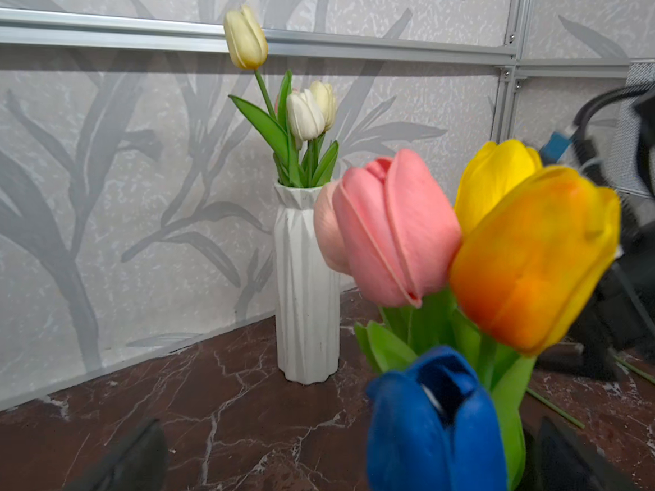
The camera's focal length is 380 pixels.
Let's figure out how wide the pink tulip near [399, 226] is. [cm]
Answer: Approximately 3.5 cm
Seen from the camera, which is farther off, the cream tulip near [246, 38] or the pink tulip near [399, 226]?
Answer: The cream tulip
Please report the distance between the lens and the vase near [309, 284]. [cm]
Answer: Approximately 43.3 cm
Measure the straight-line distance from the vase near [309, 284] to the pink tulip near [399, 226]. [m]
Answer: Approximately 0.337 m
